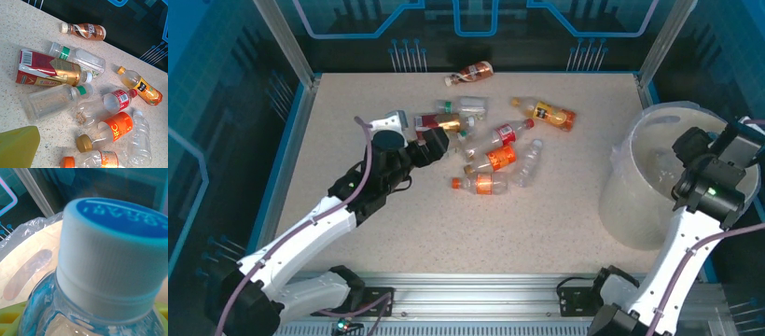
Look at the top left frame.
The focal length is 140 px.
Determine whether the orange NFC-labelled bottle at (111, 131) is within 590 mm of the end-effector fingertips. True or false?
true
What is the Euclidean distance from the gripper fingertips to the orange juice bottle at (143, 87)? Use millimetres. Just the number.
431
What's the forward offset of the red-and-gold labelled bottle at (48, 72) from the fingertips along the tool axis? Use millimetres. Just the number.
202
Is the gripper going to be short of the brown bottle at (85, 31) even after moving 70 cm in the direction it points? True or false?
false
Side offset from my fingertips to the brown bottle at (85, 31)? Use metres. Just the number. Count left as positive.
0.075
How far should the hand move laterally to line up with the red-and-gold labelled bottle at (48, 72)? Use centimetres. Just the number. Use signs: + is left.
12.5
